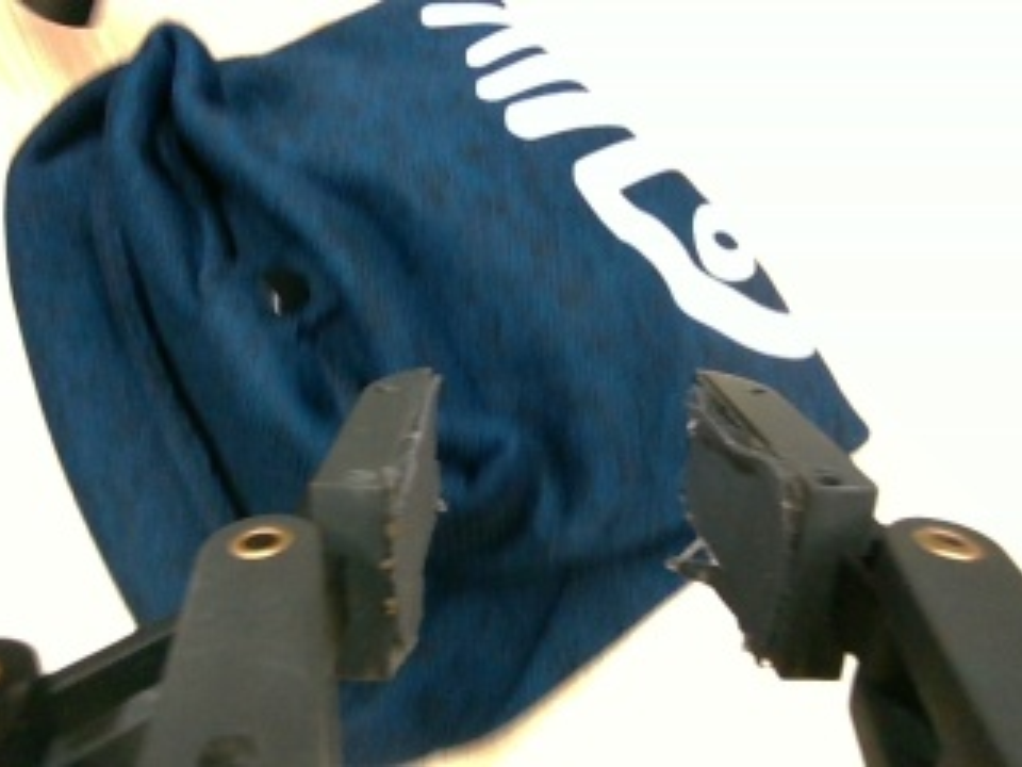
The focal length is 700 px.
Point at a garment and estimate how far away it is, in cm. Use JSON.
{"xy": [375, 180], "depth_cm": 17.3}
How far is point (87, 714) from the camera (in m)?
0.06
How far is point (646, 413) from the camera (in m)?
0.16
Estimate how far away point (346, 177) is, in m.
0.17
